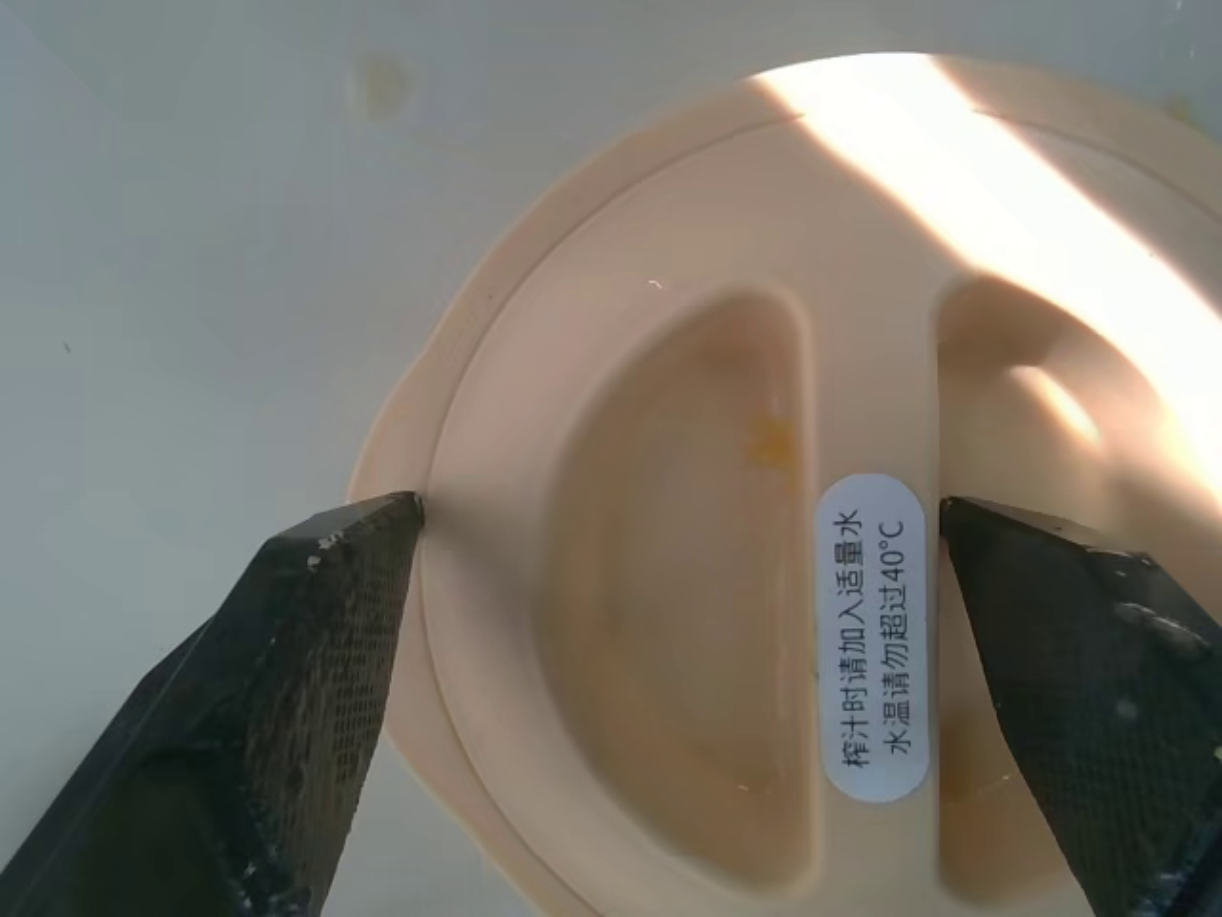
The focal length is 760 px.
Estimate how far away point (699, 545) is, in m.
0.104
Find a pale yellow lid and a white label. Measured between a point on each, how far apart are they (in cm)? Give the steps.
Pale yellow lid: pixel (930, 272), depth ~ 9.1 cm
White label: pixel (871, 520), depth ~ 8.8 cm
Offset in the image plane ~ 3.1 cm
Depth offset = 9.1 - 8.8 = 0.3 cm
Straight-line distance = sqrt(offset in the image plane**2 + depth offset**2) = sqrt(3.1**2 + 0.3**2) = 3.1 cm
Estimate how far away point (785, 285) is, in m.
0.092
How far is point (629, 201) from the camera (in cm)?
9.7
